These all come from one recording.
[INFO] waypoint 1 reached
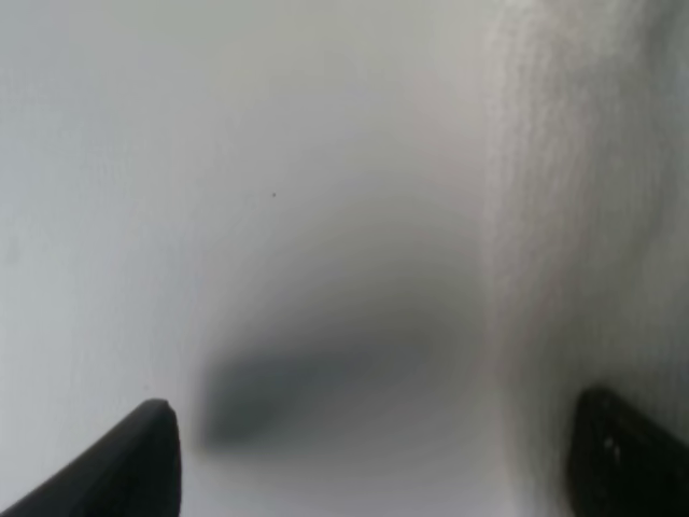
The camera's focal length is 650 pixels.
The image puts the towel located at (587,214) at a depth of 10.6 cm.
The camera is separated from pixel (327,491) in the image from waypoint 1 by 13.2 cm.
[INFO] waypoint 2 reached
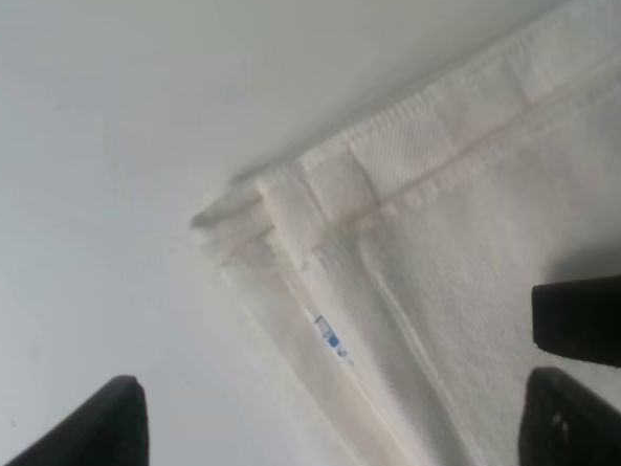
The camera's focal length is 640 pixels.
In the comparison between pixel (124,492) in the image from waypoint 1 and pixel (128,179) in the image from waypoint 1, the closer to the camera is pixel (124,492) in the image from waypoint 1.
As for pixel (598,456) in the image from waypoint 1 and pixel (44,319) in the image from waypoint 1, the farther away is pixel (44,319) in the image from waypoint 1.
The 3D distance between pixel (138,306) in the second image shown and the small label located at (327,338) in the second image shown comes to 7.3 cm.
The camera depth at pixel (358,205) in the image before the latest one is 12.6 cm.
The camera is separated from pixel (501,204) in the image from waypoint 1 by 11.3 cm.
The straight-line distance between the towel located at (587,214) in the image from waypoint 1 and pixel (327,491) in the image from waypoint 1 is 7.3 cm.
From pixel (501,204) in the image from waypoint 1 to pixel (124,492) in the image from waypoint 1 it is 7.3 cm.
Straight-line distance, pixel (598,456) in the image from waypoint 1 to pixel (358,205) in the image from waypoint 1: 6.0 cm.
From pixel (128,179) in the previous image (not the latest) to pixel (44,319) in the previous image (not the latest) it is 3.3 cm.
